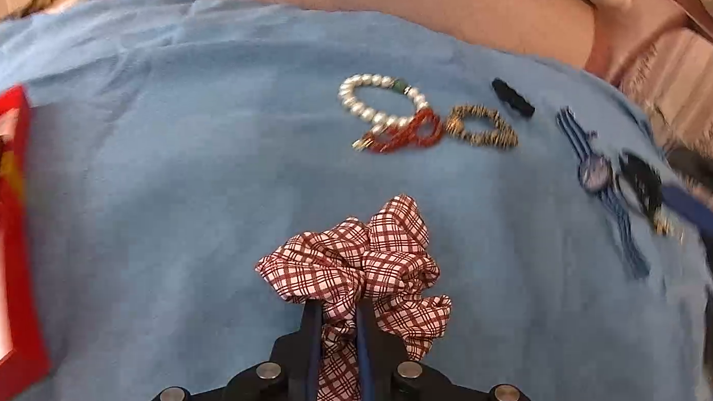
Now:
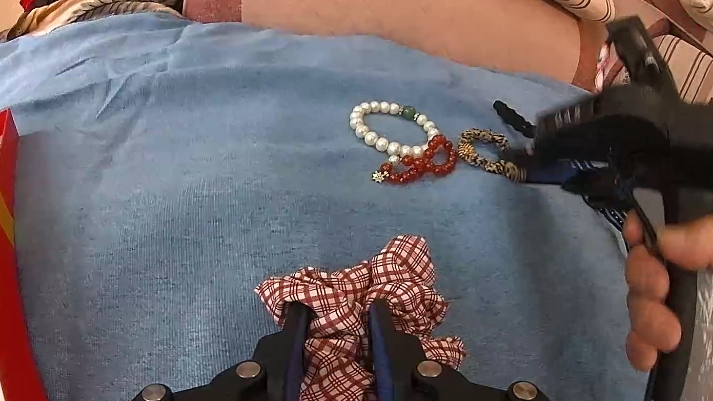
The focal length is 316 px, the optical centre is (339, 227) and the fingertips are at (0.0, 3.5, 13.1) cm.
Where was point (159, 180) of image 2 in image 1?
[158, 148]
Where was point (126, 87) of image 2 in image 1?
[131, 61]
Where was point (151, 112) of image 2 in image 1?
[153, 85]
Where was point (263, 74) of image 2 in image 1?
[263, 48]
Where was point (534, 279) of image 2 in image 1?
[520, 250]
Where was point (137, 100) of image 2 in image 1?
[140, 74]
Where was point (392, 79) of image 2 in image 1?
[390, 54]
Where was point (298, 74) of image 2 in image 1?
[297, 48]
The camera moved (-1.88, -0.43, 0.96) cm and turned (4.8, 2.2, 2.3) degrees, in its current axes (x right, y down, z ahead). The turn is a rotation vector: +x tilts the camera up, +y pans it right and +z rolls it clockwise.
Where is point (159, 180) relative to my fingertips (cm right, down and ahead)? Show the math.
Same point in image 1: (158, 148)
Lens distortion: too large to triangulate
Estimated depth ≈ 15.8 cm
Right of the camera ≈ -10.3 cm
Down from the camera ≈ -2.7 cm
From the fingertips = (right, down, depth) − fingertips = (-10.3, -2.7, 15.8) − (0.0, 3.5, 13.1) = (-10.3, -6.2, 2.7) cm
Is that point where the fingertips would close? no
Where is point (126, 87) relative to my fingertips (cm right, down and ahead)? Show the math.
Same point in image 1: (131, 61)
Lens distortion: too large to triangulate
Estimated depth ≈ 19.1 cm
Right of the camera ≈ -17.1 cm
Down from the camera ≈ -11.2 cm
From the fingertips = (right, down, depth) − fingertips = (-17.1, -11.2, 19.1) − (0.0, 3.5, 13.1) = (-17.1, -14.7, 6.0) cm
Is that point where the fingertips would close? no
